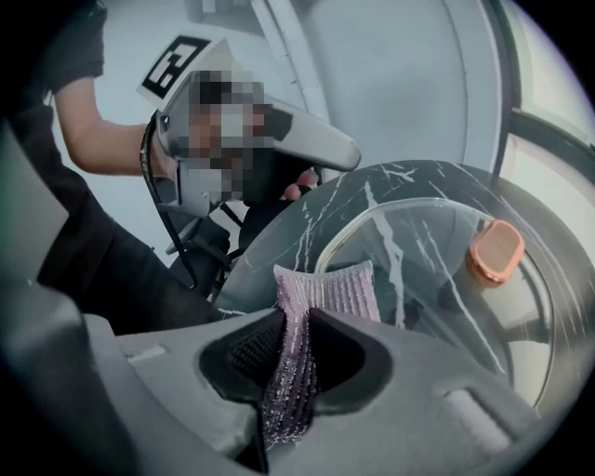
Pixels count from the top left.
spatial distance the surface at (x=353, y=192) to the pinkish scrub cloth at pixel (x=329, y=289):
21.8 cm
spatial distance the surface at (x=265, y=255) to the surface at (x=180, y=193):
14.1 cm
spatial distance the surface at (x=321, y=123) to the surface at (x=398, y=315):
16.4 cm
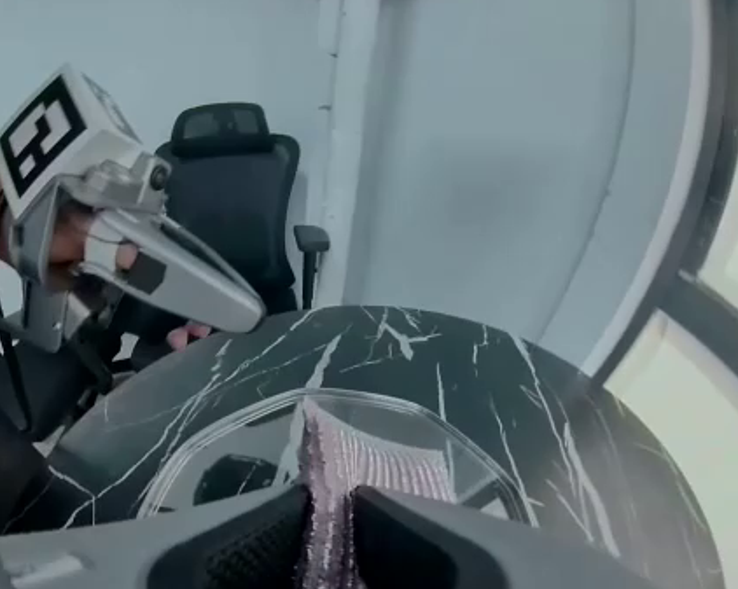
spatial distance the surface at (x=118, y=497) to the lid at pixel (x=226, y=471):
9.7 cm
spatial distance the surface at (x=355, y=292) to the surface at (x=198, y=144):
77.8 cm
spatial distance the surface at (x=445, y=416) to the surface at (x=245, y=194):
94.0 cm
